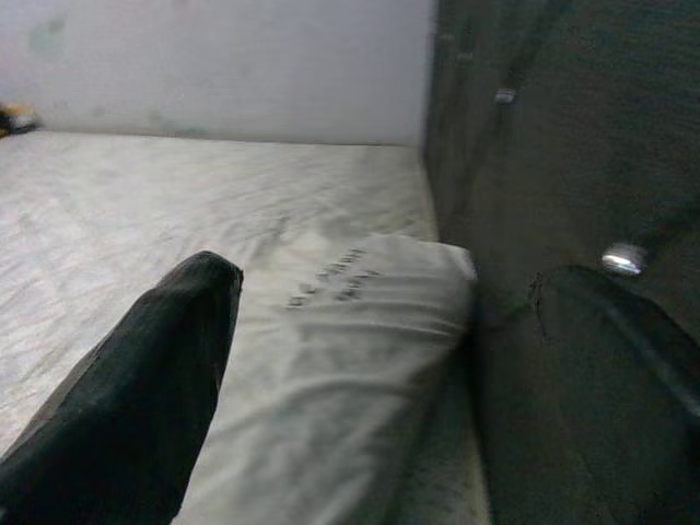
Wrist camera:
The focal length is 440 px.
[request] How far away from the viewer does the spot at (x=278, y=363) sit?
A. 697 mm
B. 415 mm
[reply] B.
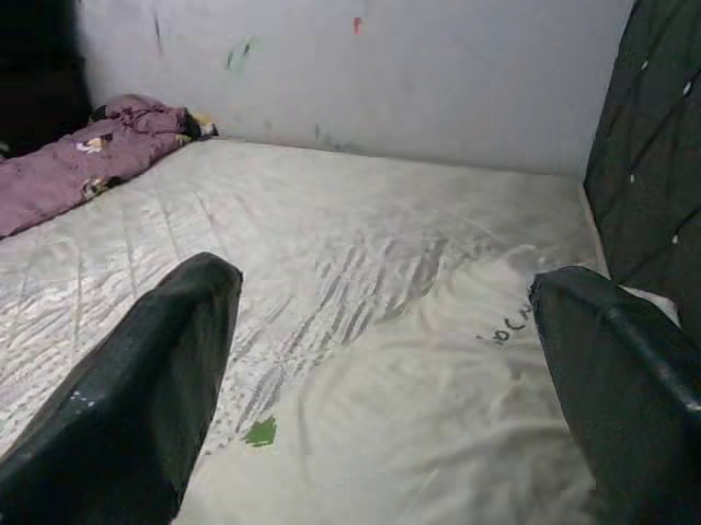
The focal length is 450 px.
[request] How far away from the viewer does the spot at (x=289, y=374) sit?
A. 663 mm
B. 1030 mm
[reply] A.
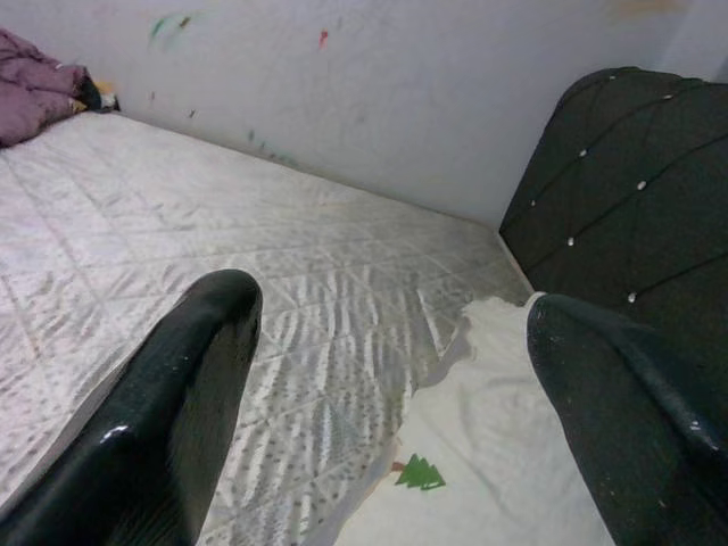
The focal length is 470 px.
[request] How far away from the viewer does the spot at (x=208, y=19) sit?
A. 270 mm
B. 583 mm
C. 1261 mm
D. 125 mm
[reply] C.
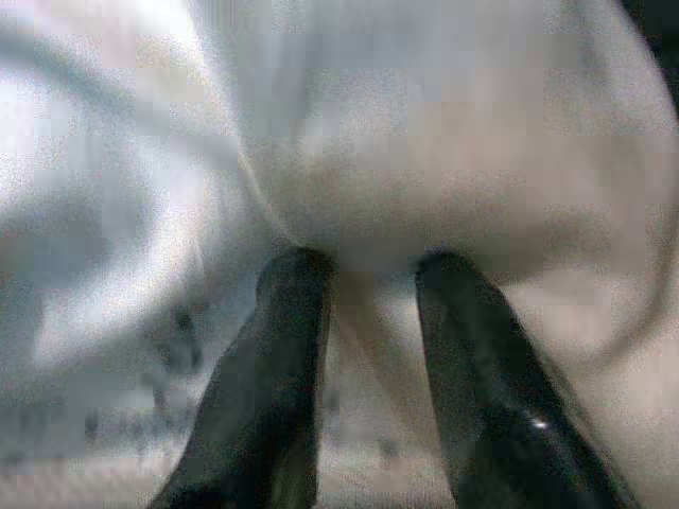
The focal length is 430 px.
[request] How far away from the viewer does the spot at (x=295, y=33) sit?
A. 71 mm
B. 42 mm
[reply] A.
